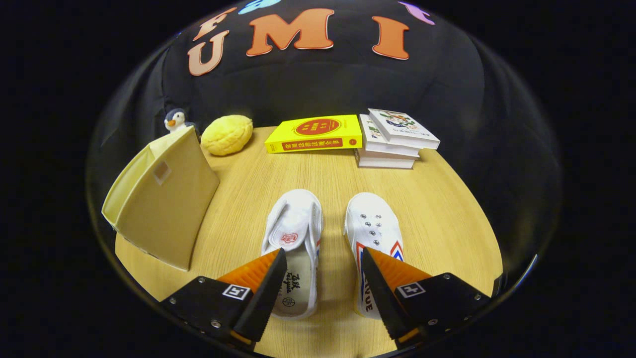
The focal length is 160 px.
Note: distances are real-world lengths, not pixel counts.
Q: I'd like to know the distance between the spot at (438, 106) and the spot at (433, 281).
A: 0.793 meters
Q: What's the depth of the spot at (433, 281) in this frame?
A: 0.063 meters
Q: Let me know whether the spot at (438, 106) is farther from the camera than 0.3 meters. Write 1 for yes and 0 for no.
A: 1
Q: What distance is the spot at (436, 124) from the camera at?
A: 0.577 meters
